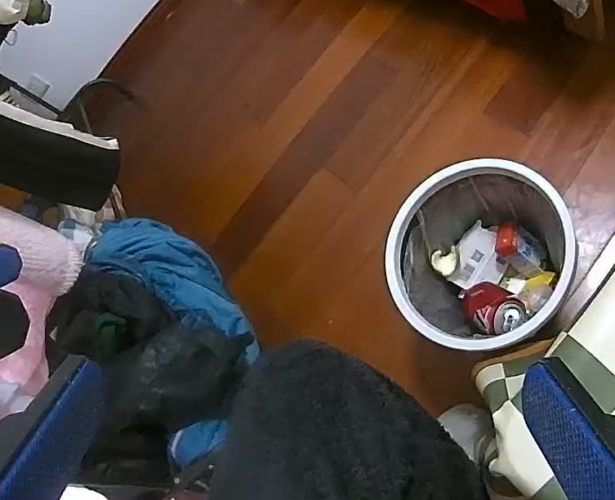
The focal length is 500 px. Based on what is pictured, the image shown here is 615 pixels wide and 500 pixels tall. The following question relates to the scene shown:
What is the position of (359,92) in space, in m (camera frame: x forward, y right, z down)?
(1.085, 0.117, -0.350)

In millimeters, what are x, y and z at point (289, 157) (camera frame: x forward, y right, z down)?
(1128, -41, -209)

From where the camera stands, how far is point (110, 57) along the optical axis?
168.1 cm

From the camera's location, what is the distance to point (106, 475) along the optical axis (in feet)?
2.396

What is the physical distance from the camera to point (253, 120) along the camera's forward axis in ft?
4.035

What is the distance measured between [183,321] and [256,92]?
678 mm

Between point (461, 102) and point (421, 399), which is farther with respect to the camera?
point (461, 102)

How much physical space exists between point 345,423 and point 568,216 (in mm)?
335

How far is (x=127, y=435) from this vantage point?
2.508 feet

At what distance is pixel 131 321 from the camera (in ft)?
2.660

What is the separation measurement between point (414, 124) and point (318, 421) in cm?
72.2

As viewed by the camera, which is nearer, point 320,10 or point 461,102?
point 461,102

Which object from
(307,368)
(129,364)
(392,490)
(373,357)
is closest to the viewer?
(392,490)

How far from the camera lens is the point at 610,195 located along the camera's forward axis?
736 millimetres

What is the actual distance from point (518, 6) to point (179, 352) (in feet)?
2.823

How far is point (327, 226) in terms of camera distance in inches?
39.94

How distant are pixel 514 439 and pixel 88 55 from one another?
1808 mm

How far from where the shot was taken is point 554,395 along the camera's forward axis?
0.093 metres

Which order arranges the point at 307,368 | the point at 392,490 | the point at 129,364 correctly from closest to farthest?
1. the point at 392,490
2. the point at 307,368
3. the point at 129,364

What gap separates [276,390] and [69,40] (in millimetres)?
1622

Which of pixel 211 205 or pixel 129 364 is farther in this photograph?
pixel 211 205

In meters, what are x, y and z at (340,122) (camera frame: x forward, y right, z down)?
(1.084, 0.073, -0.278)

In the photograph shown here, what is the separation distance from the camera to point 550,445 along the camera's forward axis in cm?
9.4
